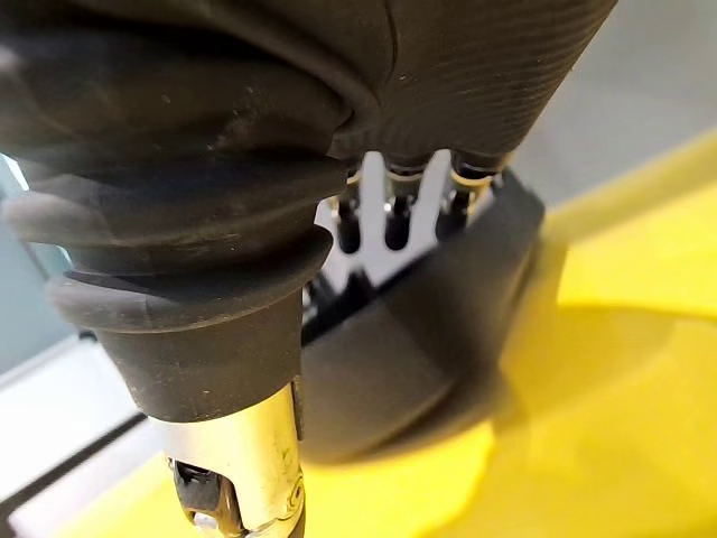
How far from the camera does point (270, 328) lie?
0.070 meters

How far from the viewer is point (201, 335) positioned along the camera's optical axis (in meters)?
0.063

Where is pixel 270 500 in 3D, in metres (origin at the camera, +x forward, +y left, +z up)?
(0.086, 0.020, -0.055)

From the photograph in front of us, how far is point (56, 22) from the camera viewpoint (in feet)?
0.118

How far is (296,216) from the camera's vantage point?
64 millimetres

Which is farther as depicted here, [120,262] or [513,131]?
[513,131]

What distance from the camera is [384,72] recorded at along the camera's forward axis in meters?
0.062

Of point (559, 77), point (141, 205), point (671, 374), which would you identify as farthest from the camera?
point (671, 374)

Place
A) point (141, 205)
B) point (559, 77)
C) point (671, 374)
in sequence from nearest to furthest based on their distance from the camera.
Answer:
1. point (141, 205)
2. point (559, 77)
3. point (671, 374)

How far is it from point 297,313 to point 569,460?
0.194 metres

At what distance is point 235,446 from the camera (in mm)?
76

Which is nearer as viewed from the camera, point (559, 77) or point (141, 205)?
point (141, 205)

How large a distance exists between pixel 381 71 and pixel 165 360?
0.067 m

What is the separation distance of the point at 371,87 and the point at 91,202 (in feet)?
0.166

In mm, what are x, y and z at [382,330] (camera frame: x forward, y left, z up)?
(168, -16, -23)

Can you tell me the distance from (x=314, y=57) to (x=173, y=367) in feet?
0.194

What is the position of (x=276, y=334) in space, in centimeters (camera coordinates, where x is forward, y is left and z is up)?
(7.1, 1.6, -1.1)

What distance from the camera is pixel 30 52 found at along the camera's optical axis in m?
0.035

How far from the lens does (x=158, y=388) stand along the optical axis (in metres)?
0.067

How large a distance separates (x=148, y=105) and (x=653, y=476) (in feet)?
0.791

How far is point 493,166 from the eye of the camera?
117mm

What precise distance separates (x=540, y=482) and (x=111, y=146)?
0.761ft

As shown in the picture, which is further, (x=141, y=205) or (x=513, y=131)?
(x=513, y=131)
